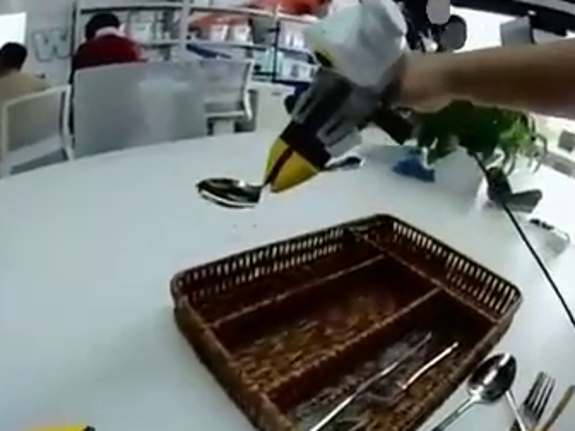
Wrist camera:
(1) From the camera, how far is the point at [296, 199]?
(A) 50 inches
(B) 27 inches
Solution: B
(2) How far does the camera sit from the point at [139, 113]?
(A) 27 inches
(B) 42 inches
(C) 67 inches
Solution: B
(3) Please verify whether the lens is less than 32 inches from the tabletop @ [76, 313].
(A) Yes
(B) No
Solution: A
